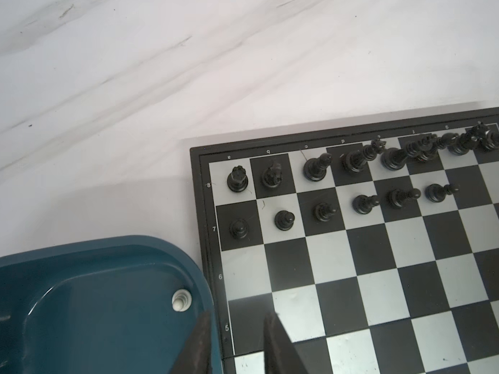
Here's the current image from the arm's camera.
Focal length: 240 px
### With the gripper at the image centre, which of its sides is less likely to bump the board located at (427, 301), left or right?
Left.

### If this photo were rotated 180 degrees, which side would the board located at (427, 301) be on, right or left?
Left.

